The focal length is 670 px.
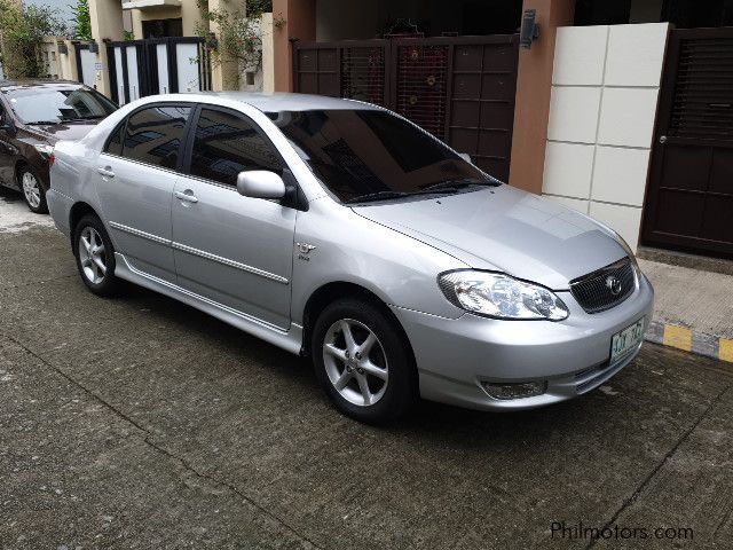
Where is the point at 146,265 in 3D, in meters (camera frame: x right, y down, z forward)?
(-1.53, -0.07, 4.65)

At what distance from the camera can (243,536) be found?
2.60 metres

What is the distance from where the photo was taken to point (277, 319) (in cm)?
375

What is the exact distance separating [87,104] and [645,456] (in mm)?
8401

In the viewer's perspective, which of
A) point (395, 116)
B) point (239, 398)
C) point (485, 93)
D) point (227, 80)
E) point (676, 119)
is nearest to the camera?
point (239, 398)

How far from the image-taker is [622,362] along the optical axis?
11.1 feet

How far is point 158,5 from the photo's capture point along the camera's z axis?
46.2 ft

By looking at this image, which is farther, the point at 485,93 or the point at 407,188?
the point at 485,93

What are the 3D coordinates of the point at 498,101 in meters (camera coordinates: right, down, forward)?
(1.43, -1.87, 7.22)

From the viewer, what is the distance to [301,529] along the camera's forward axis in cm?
264

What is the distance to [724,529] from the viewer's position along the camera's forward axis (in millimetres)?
2697

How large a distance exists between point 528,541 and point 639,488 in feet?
2.23

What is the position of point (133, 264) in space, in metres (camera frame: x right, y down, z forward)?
(-1.67, -0.08, 4.79)

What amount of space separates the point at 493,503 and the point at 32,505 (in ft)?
6.24

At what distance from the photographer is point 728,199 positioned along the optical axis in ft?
19.3

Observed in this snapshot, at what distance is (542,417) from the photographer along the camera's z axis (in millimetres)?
3566

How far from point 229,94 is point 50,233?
160 inches

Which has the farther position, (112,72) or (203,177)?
(112,72)

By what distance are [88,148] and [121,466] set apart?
2.90 m

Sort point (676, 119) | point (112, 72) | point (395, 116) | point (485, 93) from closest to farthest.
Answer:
point (395, 116) < point (676, 119) < point (485, 93) < point (112, 72)

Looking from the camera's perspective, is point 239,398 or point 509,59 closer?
point 239,398

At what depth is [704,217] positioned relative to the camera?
603 centimetres

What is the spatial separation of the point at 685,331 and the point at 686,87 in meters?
2.52
